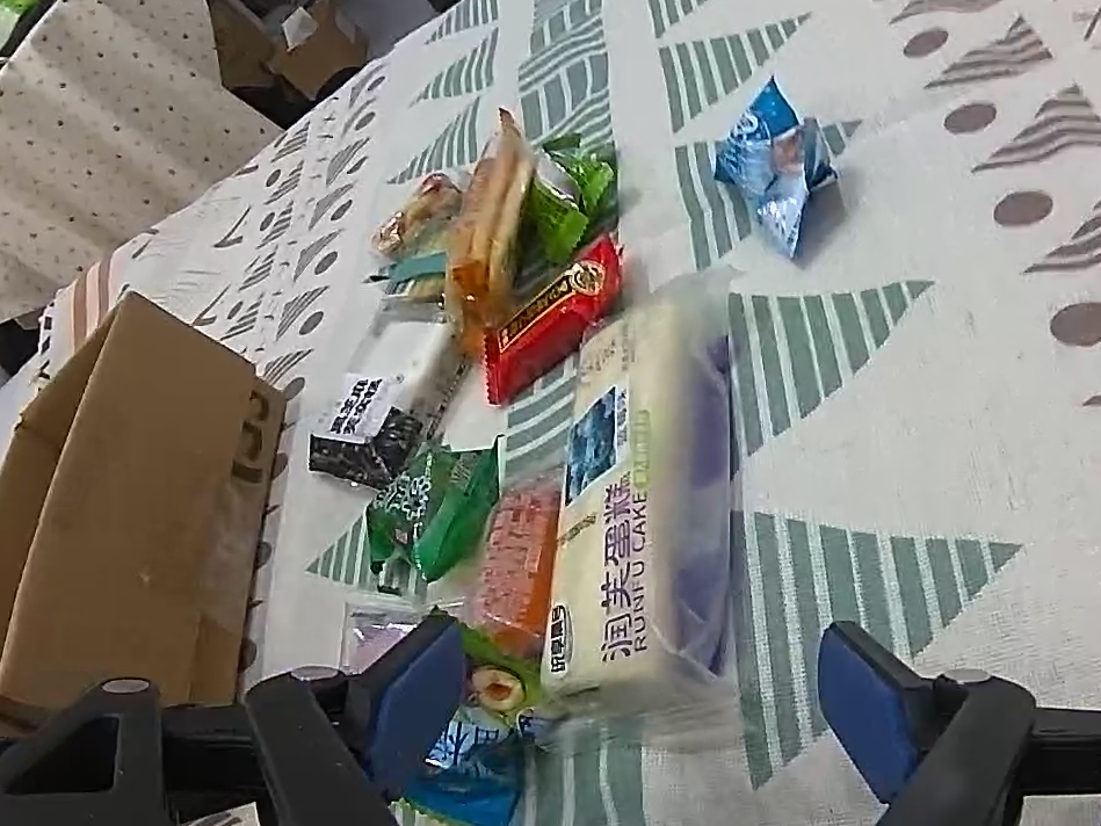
**Is the long cream-white snack pack narrower than a width of 0.08 metres? Reply YES or NO.**
YES

**Would a person carrying the cardboard box at column 120, row 527 over to the long cream-white snack pack have to move it toward the right or the left side of the photo?**
right

